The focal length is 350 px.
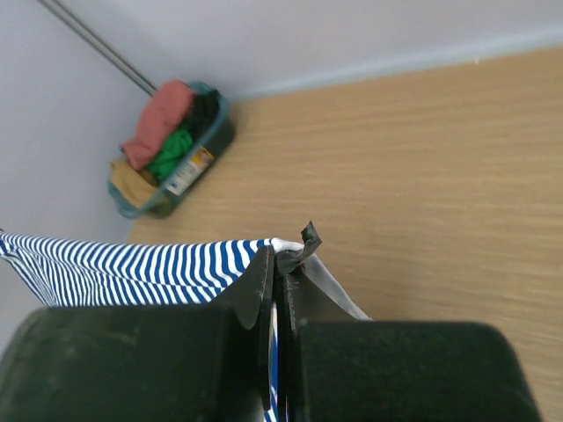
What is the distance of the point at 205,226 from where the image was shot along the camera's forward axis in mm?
753

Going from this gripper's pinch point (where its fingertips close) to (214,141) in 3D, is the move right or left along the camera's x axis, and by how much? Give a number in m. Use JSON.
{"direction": "left", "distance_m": 0.152}

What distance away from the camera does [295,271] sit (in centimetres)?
11.1

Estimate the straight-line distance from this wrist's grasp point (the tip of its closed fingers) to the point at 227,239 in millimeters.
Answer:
583

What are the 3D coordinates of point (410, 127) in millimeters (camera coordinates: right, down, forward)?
(223, -146, 600)

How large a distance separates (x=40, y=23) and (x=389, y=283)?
0.905 meters

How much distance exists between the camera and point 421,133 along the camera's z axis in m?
0.584

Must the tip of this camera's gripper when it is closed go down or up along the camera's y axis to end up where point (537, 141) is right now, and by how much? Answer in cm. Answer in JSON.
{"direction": "up", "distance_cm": 11.7}

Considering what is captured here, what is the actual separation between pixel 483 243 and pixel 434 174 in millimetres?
133

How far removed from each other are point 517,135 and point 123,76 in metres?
0.918

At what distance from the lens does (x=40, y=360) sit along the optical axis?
31mm

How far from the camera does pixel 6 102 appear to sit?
0.718 meters

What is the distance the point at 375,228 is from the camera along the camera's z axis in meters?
0.553

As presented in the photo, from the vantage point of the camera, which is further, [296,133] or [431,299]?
[296,133]

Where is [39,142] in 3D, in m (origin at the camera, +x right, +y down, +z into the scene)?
(-0.551, -0.153, 0.771)

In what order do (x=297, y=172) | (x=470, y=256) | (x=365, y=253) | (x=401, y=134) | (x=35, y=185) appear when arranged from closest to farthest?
(x=470, y=256) < (x=365, y=253) < (x=401, y=134) < (x=297, y=172) < (x=35, y=185)

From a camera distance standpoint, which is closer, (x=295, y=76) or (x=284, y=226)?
(x=284, y=226)

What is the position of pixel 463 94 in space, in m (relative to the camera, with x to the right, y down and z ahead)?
(0.303, -0.195, 0.574)

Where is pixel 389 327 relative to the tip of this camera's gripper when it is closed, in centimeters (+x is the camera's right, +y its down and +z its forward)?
(1.3, -0.7, -11.7)

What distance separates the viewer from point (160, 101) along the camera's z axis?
83.2cm

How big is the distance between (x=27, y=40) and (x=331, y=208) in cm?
74.7

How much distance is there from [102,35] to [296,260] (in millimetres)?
960

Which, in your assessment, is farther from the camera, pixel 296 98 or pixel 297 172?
pixel 296 98

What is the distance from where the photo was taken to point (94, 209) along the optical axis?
0.882 metres

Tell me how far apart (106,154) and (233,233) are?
1.495 feet

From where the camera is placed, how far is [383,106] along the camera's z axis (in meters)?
0.649

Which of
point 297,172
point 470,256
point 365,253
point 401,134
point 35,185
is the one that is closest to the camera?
point 470,256
